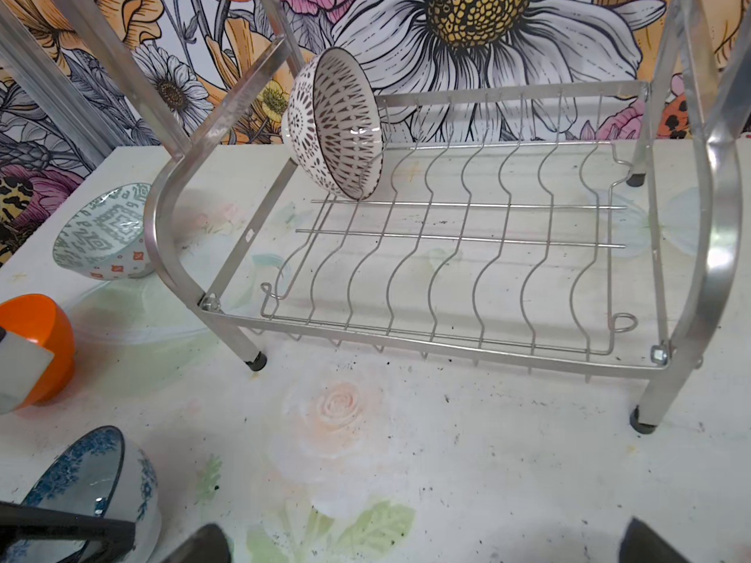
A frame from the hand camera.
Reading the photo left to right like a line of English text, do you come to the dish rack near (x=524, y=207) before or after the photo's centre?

after

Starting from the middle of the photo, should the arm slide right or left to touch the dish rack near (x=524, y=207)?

right

